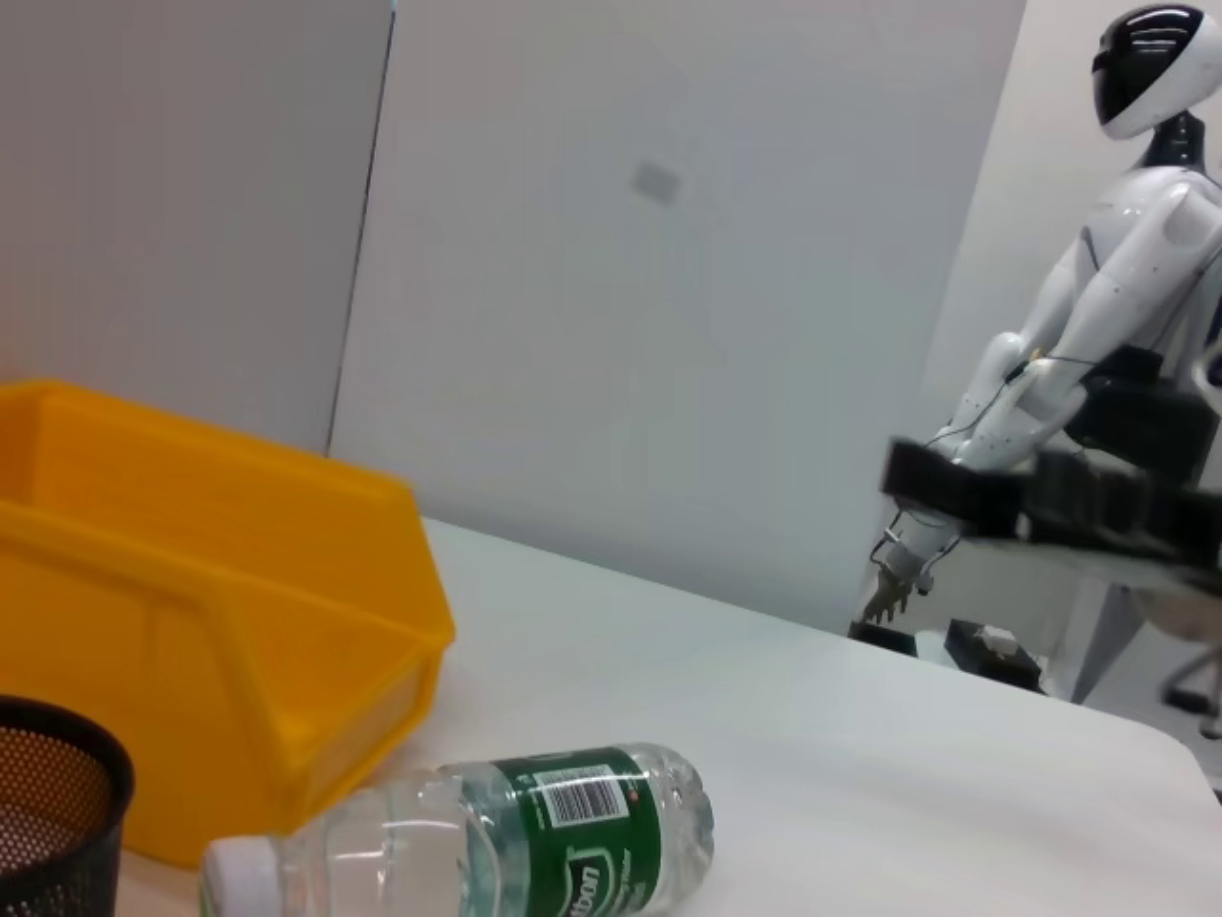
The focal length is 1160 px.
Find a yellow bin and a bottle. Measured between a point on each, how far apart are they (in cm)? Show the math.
Yellow bin: pixel (210, 610), depth ≈ 37.4 cm
Bottle: pixel (503, 837), depth ≈ 38.8 cm
Gap in the image plane ≈ 12.0 cm
Depth gap = 38.8 − 37.4 = 1.4 cm
Distance = √(gap in the image plane² + depth gap²) = √(12.0² + 1.4²) = 12.1 cm
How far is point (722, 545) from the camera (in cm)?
84.9
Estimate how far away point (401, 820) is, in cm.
38.8
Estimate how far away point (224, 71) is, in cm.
62.8
